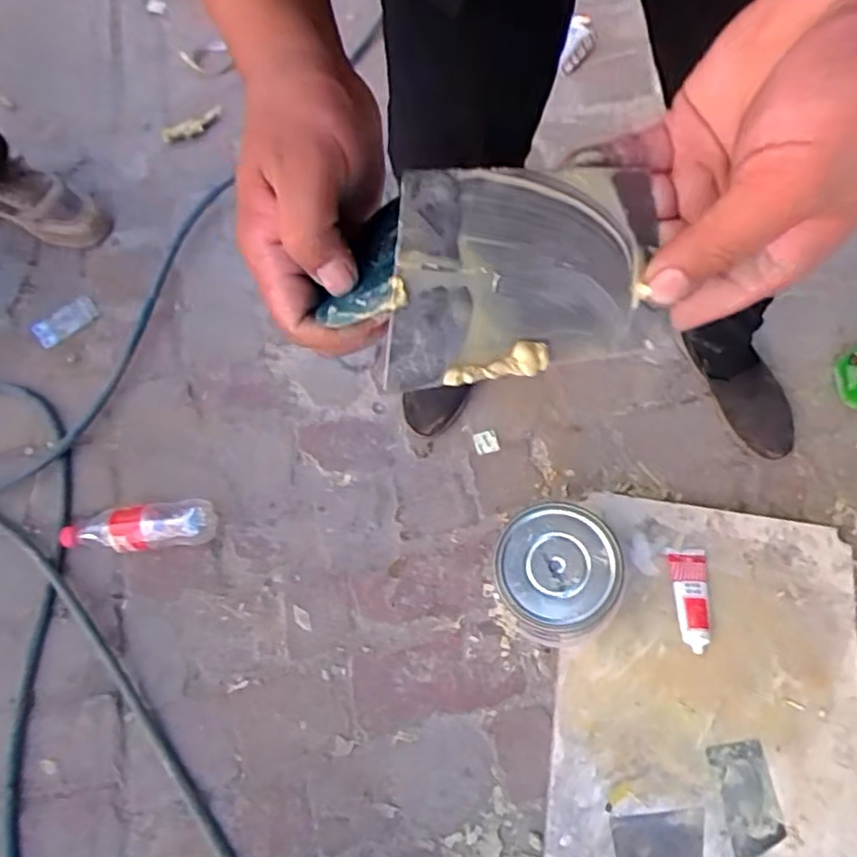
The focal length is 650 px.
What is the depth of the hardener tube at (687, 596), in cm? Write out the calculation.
Endpoints: (682, 550), (701, 654)
Physical span ≈ 14.7 cm
Span in the image = sqrt((701 - 682)^2 + (654 - 550)^2) = 106 px
Distance from the camera = focal length * physical span / span in the image = 650 * 14.7 / 106 = 90.1 cm
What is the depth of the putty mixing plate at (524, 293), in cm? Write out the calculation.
Endpoints: (388, 323), (665, 323)
Physical span ≈ 10.4 cm
Span in the image = 665 - 388 = 277 px
Distance from the camera = focal length * physical span / span in the image = 650 * 10.4 / 277 = 24.4 cm
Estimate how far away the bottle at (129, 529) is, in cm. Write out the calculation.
Endpoints: (59, 536), (218, 520)
Physical span ≈ 23.0 cm
Span in the image = sqrt((218 - 59)^2 + (536 - 520)^2) = 160 px
Distance from the camera = focal length * physical span / span in the image = 650 * 23.0 / 160 = 93.4 cm
